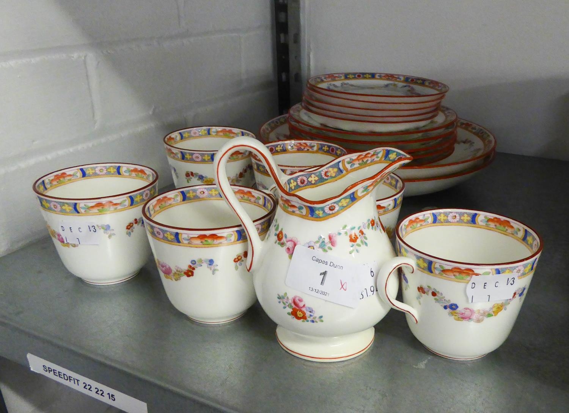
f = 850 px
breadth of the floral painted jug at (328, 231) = 11.1 centimetres
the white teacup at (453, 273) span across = 7.5 centimetres
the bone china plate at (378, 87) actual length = 12.0 centimetres
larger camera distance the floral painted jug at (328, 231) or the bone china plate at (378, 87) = the bone china plate
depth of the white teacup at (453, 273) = 47.2 centimetres
